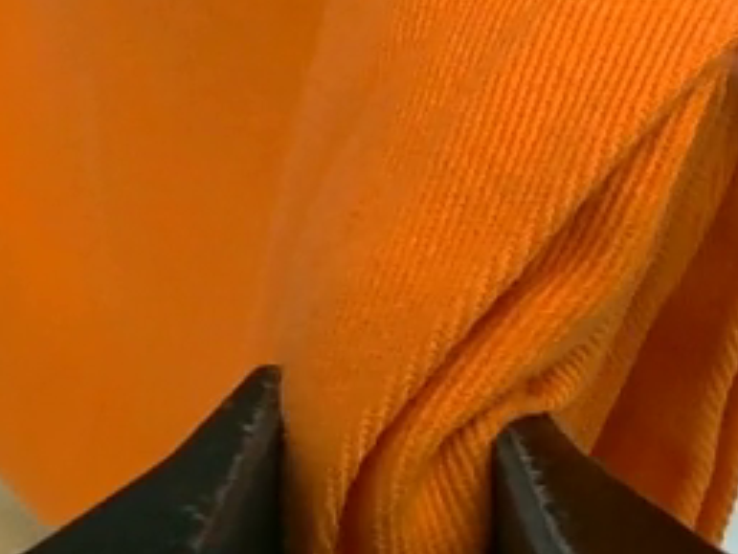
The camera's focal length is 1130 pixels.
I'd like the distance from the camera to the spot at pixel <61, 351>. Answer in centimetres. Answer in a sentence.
From the lens, the spot at pixel <61, 351> is about 24.0cm away.

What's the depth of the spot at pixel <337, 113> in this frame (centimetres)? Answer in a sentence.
The estimated depth of the spot at pixel <337, 113> from the camera is 13.9cm.

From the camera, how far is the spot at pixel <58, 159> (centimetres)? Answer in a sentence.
The camera is separated from the spot at pixel <58, 159> by 22.3cm.

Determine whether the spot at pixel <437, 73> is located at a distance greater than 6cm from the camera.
Yes.

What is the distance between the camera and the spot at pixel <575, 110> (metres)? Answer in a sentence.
The spot at pixel <575, 110> is at a depth of 0.116m.

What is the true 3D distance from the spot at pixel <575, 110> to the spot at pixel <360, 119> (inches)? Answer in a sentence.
The real-world distance between the spot at pixel <575, 110> and the spot at pixel <360, 119> is approximately 1.1in.

